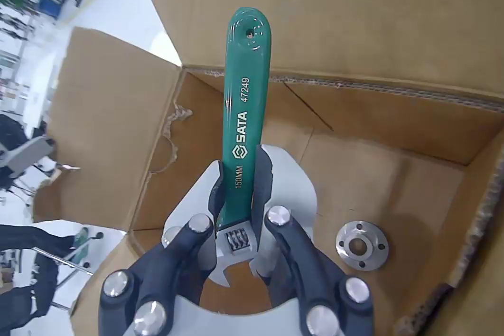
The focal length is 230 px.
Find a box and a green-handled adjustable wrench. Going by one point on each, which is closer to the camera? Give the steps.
Box: at (424, 157), depth ≈ 23.3 cm
Green-handled adjustable wrench: at (249, 33), depth ≈ 10.6 cm
Depths: 10.6 < 23.3
Answer: green-handled adjustable wrench
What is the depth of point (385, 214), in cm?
24.9
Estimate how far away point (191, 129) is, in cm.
34.1
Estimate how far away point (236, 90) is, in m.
0.113
